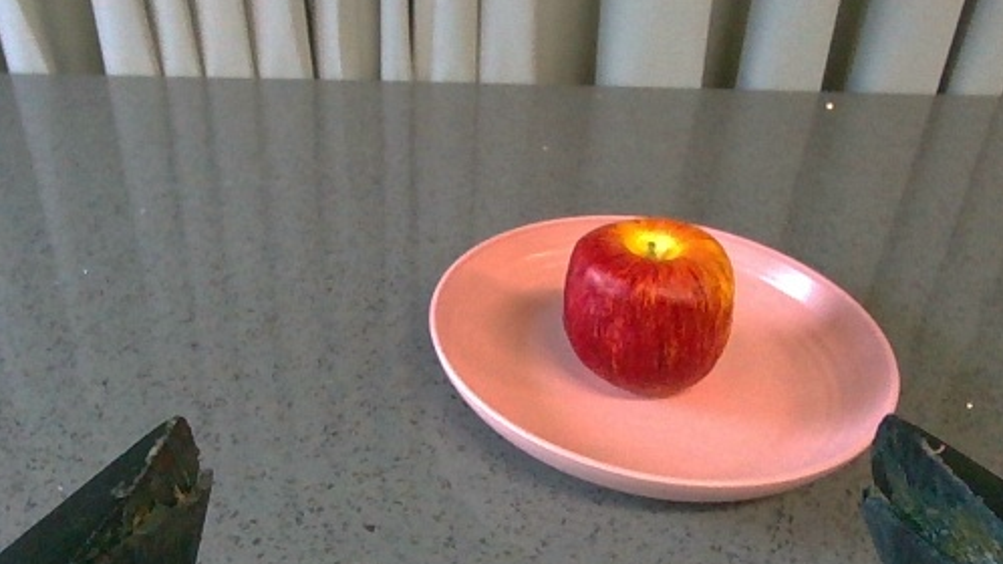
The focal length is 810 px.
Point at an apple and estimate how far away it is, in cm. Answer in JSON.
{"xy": [647, 303], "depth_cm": 30.2}
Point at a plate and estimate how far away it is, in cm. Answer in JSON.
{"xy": [792, 403], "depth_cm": 33.5}
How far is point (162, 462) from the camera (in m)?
0.087
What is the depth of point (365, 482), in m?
0.298
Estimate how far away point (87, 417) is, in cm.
32.7
